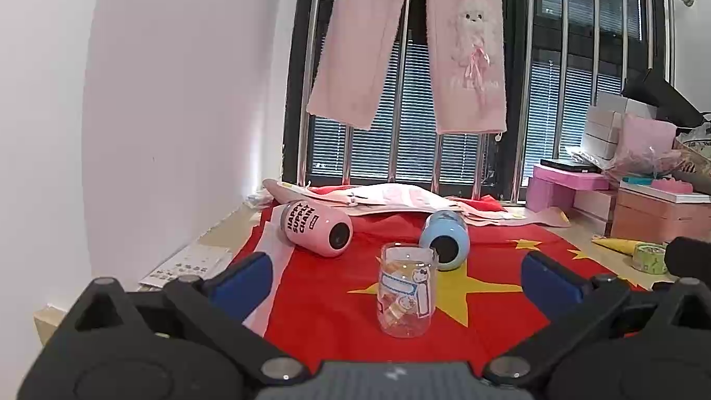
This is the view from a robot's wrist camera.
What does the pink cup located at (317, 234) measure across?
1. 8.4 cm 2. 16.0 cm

1

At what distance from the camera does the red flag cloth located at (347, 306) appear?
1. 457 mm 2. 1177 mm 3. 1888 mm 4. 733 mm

1

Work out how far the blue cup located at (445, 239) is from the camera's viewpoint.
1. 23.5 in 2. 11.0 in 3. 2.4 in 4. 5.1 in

1

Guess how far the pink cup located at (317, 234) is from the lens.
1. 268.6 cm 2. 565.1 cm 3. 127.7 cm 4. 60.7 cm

4

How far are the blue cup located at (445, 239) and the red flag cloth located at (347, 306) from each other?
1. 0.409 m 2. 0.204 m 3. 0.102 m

2

